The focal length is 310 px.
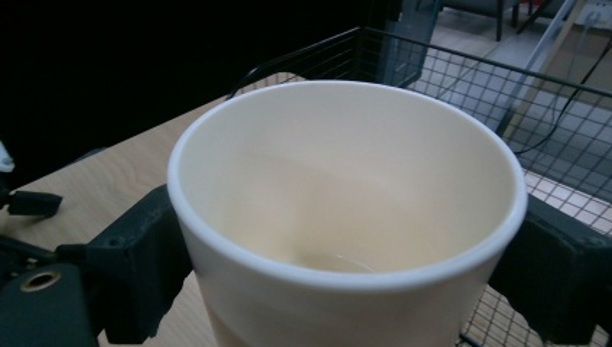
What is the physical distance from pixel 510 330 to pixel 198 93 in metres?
0.817

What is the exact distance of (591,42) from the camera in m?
1.066

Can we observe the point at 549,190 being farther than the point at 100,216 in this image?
Yes

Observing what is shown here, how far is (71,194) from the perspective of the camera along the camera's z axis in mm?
363

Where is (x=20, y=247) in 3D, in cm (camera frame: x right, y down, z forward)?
(-22.3, 5.9, 24.4)

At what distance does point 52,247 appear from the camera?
1.015ft

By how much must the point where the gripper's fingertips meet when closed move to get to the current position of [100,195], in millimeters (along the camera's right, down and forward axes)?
(-248, 20, 251)

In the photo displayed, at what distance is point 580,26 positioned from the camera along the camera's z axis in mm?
1060

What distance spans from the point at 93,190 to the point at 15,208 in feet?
0.238

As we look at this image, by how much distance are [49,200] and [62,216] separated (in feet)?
0.073

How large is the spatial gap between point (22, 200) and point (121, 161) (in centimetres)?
11.5

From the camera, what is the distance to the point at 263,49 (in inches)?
36.63

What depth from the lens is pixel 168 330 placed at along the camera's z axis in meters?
0.255

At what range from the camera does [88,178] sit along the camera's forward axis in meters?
0.384

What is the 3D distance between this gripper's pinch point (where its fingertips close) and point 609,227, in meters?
0.423

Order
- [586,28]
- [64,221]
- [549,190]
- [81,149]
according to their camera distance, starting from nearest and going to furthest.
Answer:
[64,221] < [549,190] < [81,149] < [586,28]

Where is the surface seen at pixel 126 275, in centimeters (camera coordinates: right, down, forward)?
(-3.5, 2.0, 6.1)

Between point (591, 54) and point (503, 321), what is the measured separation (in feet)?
4.187

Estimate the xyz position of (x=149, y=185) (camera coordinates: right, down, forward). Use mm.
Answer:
(-188, 15, 376)

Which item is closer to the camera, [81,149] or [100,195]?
[100,195]

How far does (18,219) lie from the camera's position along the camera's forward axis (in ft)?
1.098

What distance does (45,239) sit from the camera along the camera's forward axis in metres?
0.317

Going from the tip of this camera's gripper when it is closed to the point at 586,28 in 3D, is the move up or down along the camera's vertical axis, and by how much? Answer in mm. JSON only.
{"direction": "up", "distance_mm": 493}

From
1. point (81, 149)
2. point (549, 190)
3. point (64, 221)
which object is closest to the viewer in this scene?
point (64, 221)

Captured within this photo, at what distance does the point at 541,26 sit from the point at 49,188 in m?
3.031

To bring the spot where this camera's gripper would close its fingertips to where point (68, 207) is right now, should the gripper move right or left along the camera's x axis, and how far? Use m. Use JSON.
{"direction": "left", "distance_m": 0.274}

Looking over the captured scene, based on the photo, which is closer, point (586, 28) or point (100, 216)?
point (100, 216)
